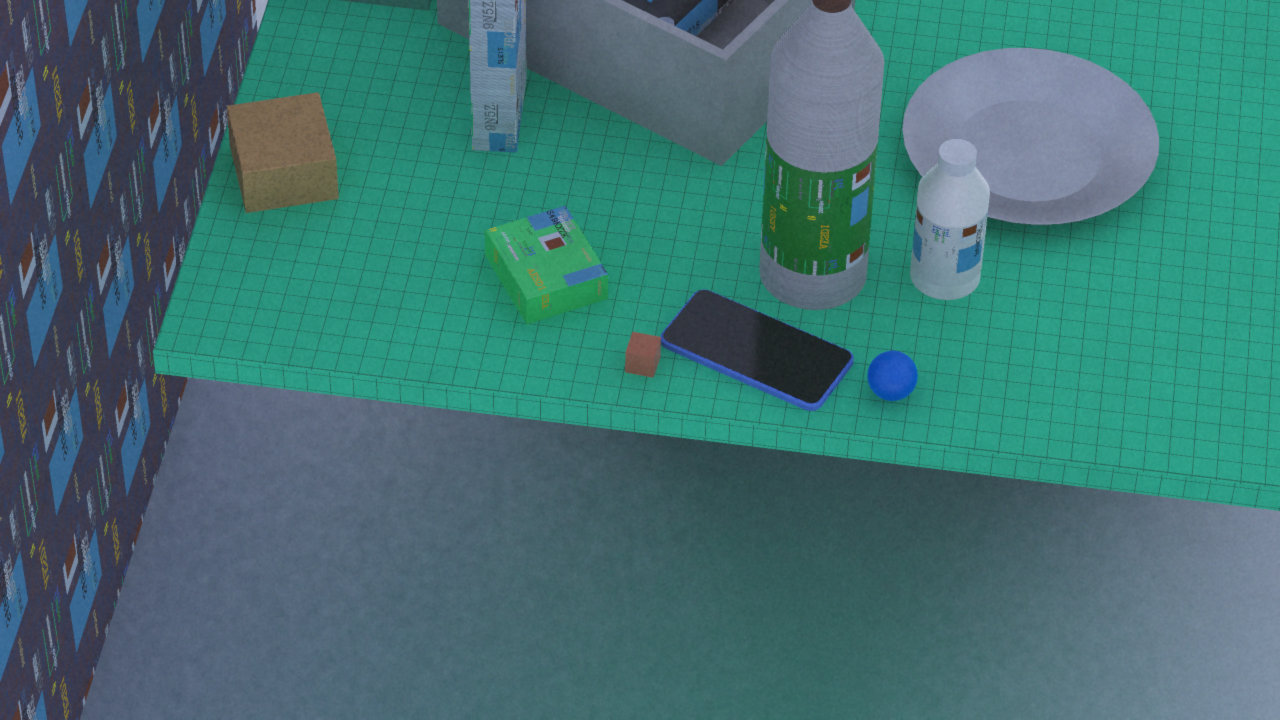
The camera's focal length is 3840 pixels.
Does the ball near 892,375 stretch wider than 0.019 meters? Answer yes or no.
Yes
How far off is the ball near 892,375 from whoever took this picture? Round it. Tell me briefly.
Close to 3.0 meters.
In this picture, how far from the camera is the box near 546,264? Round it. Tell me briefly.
The camera is 3.1 meters from the box near 546,264.
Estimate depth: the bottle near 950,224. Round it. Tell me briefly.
Its depth is about 3.1 meters.
